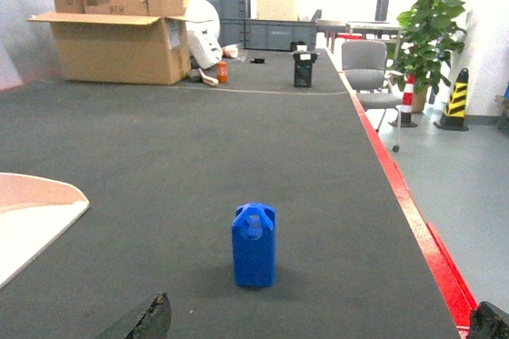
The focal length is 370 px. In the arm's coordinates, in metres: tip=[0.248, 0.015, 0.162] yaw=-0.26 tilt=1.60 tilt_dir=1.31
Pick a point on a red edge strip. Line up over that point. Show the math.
Red edge strip: pixel (458, 298)
Spot straight below the gripper: below the image
Gap right in the image ~ 0.188 m
Gap up in the image ~ 0.255 m
Image right, in the arm's axes = (cos(yaw), sin(yaw)) = (cos(-0.26), sin(-0.26)) = (0.966, -0.257)
Image up, in the arm's axes = (-sin(yaw), cos(yaw)) = (0.257, 0.966)
Move = gap right * image right + gap up * image up = 0.188 * (0.966, -0.257) + 0.255 * (0.257, 0.966) = (0.247, 0.198) m
Target = tip + move = (0.248, 0.015) + (0.247, 0.198) = (0.495, 0.213) m
Distance to move = sqrt(0.247**2 + 0.198**2) = 0.317 m
Lined up before moving (within 0.02 m)? 0.317 >= 0.02, so no
